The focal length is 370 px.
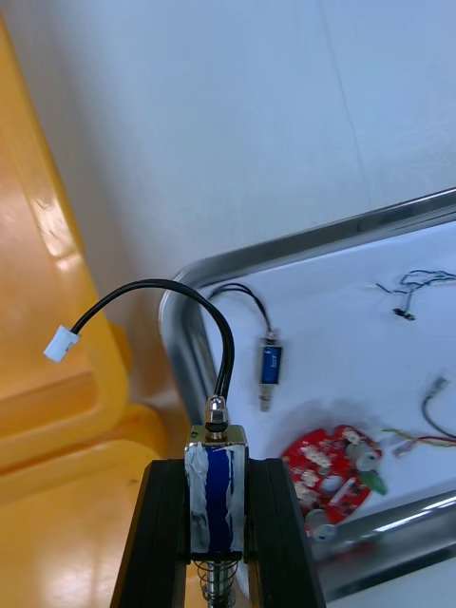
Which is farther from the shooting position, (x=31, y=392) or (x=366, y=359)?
(x=366, y=359)

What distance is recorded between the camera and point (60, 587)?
0.887 ft

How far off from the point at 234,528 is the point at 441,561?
26.9cm

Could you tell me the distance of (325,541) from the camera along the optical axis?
28.8 centimetres

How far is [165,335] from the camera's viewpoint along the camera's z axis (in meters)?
0.23

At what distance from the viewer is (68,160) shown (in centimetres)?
24.0

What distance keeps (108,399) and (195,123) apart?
181 mm

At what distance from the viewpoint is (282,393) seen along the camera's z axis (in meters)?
0.27

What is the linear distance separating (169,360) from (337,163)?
0.18 meters

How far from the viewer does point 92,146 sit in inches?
9.50

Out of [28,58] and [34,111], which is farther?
[28,58]

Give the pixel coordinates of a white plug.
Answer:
(62, 344)

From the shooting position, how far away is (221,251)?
25.7 cm

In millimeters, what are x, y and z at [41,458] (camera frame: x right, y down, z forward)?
(-93, 86, 193)

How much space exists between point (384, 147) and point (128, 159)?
0.585 feet

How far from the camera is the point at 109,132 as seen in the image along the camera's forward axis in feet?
0.79

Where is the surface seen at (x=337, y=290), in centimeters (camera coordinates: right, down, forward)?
(8.5, -0.3, 26.8)

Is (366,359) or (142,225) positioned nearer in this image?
(142,225)
